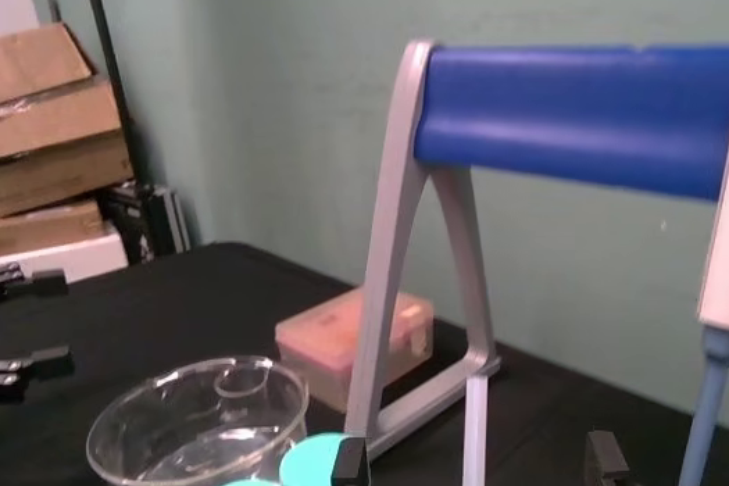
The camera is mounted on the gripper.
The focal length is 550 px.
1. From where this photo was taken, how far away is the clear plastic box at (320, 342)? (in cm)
44.0 centimetres
